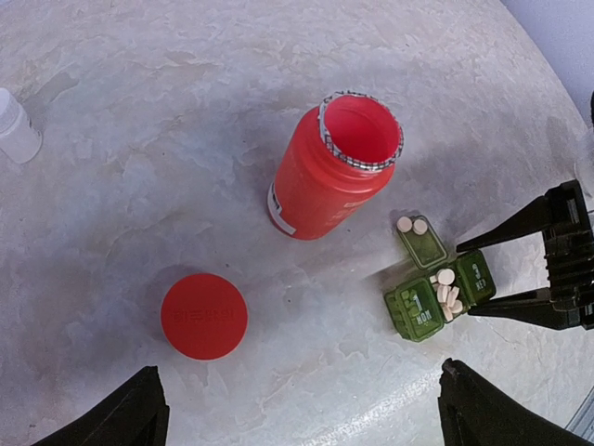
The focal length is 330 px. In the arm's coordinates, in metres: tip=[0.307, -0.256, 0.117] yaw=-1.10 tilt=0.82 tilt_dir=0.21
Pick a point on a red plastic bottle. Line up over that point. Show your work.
Red plastic bottle: pixel (345, 146)
Spot straight below the gripper: (254, 358)
Offset right in the picture ≈ 0.026 m
Offset up in the picture ≈ 0.095 m
Picture right, in the arm's axes = (cos(yaw), sin(yaw)) = (cos(-1.10), sin(-1.10)) = (0.454, -0.891)
Picture up, in the arm's axes = (-sin(yaw), cos(yaw)) = (0.891, 0.454)
Move = offset right * picture right + offset up * picture up = 0.026 * (0.454, -0.891) + 0.095 * (0.891, 0.454) = (0.096, 0.020) m
Target = tip + move = (0.307, -0.256) + (0.096, 0.020) = (0.403, -0.236) m
Length of the move = sqrt(0.096^2 + 0.020^2) = 0.098 m
Lined up to begin with (within 0.02 m)? 0.098 >= 0.02, so no
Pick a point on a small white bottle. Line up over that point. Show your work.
Small white bottle: pixel (21, 141)
Spot straight below the gripper: (254, 358)
Offset right in the picture ≈ -0.179 m
Offset up in the picture ≈ 0.131 m
Picture right, in the arm's axes = (cos(yaw), sin(yaw)) = (cos(-1.10), sin(-1.10)) = (0.454, -0.891)
Picture up, in the arm's axes = (-sin(yaw), cos(yaw)) = (0.891, 0.454)
Move = offset right * picture right + offset up * picture up = -0.179 * (0.454, -0.891) + 0.131 * (0.891, 0.454) = (0.035, 0.219) m
Target = tip + move = (0.307, -0.256) + (0.035, 0.219) = (0.342, -0.037) m
Length of the move = sqrt(0.035^2 + 0.219^2) = 0.222 m
Lined up to begin with (within 0.02 m)? 0.222 >= 0.02, so no
